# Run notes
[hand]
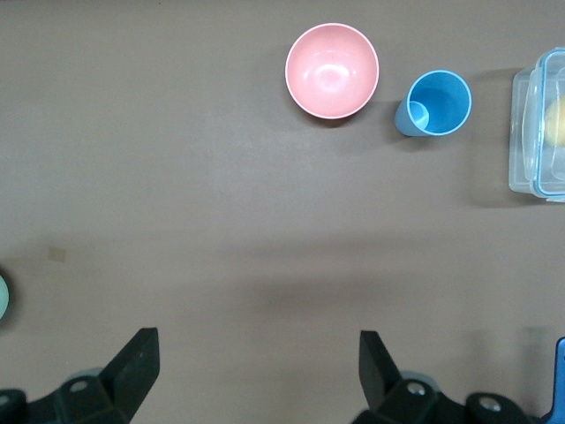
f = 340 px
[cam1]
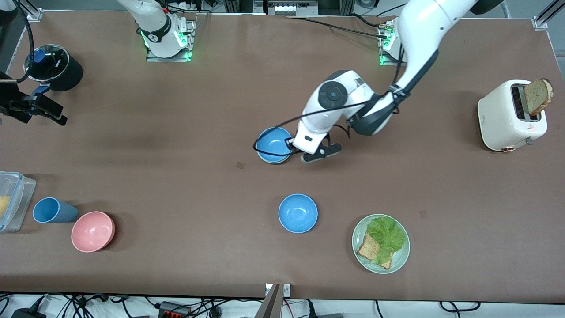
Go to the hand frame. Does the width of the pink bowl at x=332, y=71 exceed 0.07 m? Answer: Yes
